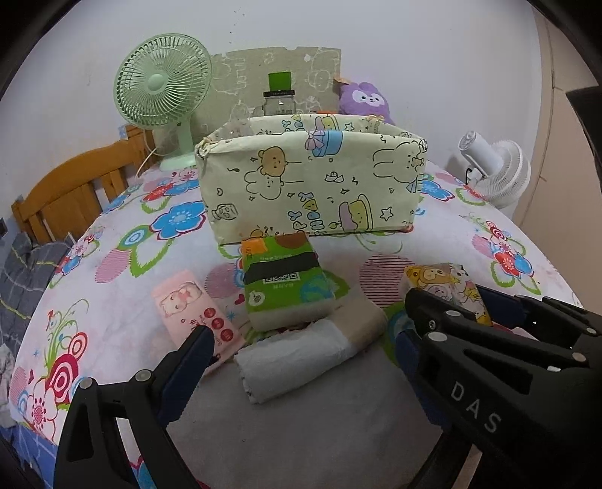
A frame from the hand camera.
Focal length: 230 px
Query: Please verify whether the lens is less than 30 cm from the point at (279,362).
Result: yep
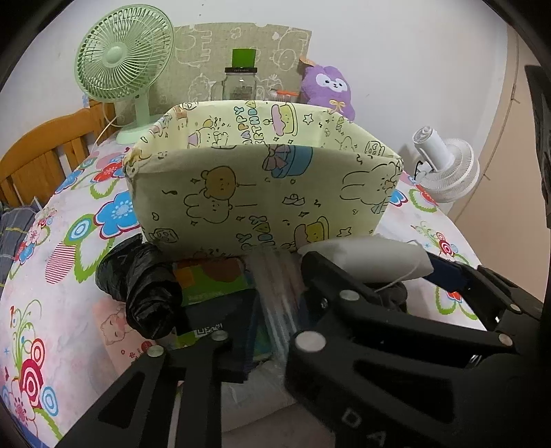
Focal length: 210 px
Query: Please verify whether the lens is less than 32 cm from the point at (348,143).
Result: yep
